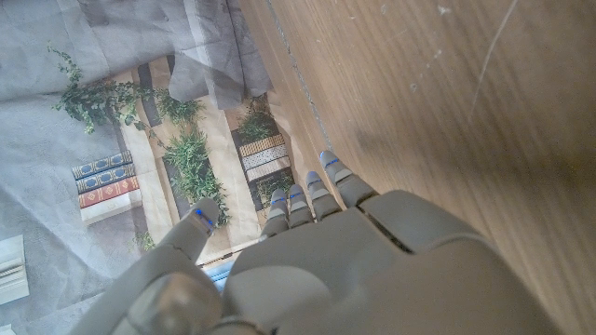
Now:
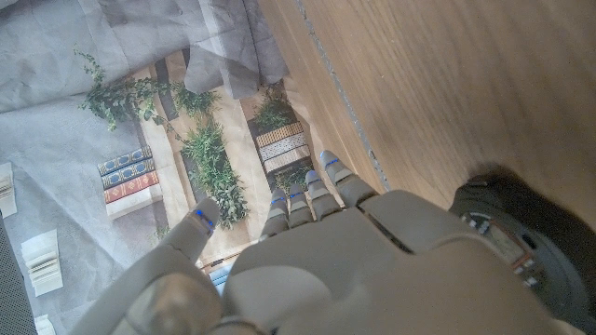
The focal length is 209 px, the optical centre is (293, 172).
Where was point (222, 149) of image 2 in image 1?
[205, 157]
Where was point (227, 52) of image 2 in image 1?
[213, 62]
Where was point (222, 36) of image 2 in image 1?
[208, 46]
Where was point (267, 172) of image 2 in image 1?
[249, 181]
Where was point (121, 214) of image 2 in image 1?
[97, 219]
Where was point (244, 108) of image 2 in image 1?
[228, 119]
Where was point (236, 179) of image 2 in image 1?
[218, 186]
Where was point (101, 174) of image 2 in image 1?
[75, 178]
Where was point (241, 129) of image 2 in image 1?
[225, 139]
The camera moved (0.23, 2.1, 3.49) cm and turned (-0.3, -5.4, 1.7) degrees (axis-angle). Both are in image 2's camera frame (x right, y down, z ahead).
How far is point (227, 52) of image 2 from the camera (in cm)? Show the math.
Match in image 1: (213, 62)
Lens distortion: small, but non-square pixels can throw off triangulation
Depth ≈ 58.2 cm
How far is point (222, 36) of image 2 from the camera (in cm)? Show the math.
Match in image 1: (208, 46)
Lens distortion: small, but non-square pixels can throw off triangulation
Depth ≈ 57.9 cm
